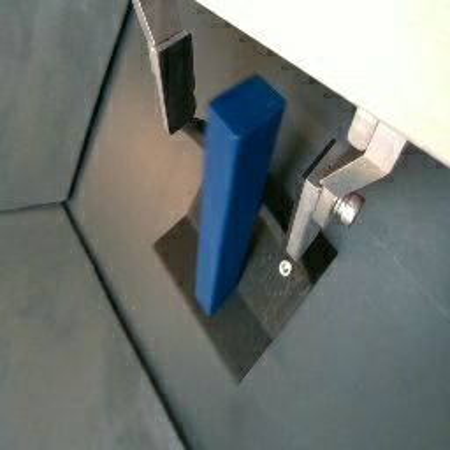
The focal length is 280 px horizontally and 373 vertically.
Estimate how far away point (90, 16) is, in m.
0.297
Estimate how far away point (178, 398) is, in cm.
30.8
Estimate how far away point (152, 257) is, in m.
0.314
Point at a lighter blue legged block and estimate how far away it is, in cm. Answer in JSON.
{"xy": [245, 120], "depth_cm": 11.5}
